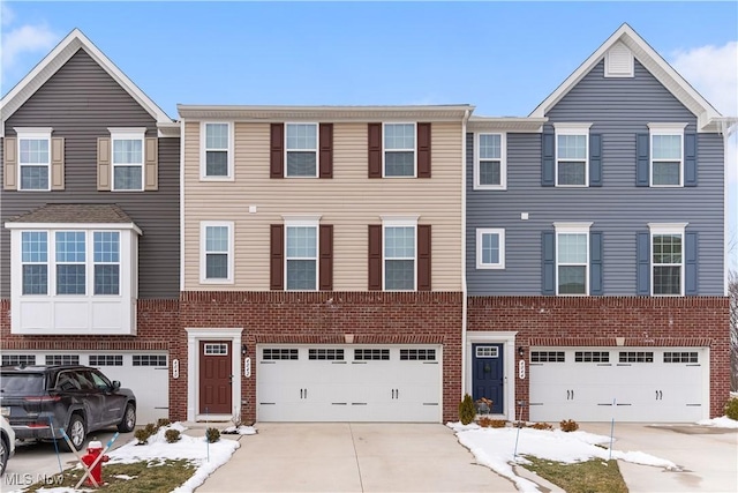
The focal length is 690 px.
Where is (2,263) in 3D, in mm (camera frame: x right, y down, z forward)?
(-9915, 468, 18766)

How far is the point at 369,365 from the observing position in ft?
60.1

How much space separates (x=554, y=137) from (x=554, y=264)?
3513 millimetres

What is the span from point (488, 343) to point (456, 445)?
4287 mm

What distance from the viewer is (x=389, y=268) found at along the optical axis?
18.2 meters

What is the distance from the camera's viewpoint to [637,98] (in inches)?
758

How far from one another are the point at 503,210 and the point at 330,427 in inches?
294

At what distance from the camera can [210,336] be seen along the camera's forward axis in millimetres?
17938

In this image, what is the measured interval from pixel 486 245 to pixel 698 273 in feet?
19.1

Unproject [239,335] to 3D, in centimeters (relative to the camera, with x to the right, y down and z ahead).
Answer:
(-336, 230, 1795)

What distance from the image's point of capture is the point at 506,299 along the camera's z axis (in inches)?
736

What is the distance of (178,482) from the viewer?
1135 centimetres

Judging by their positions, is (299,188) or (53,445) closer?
(53,445)

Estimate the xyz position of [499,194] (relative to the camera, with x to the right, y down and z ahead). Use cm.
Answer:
(363, -144, 1920)

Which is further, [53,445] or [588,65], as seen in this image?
[588,65]

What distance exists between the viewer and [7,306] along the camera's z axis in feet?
60.7

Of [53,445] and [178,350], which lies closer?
[53,445]

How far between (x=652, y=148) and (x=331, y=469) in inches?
500

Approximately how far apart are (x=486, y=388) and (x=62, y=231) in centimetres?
1183

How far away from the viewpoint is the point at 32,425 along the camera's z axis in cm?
1302

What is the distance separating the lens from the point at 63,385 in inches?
552
